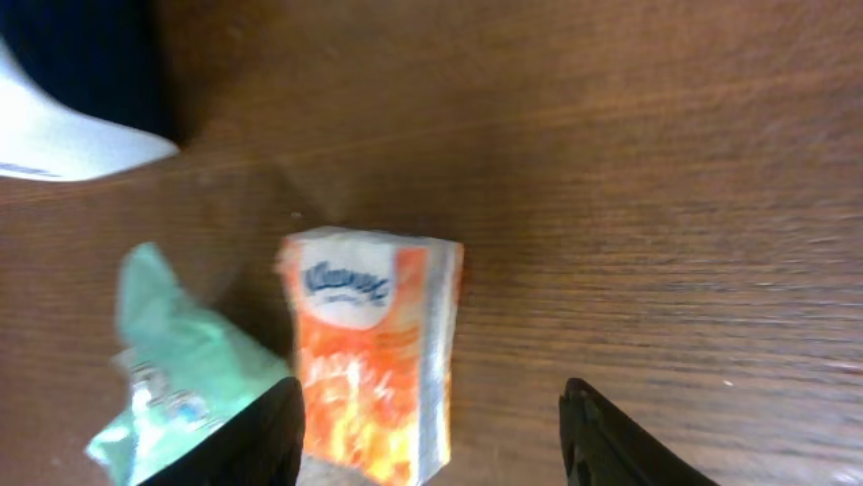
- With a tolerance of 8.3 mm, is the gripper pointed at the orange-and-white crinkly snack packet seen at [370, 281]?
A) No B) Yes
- A
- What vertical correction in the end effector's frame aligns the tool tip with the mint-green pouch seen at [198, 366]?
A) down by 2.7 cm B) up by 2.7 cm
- A
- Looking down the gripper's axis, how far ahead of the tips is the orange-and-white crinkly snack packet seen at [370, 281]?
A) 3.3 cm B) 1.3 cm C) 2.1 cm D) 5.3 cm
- A
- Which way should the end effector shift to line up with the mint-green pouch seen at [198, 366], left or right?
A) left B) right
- A
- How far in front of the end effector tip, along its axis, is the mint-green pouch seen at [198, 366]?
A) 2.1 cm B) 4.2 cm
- B
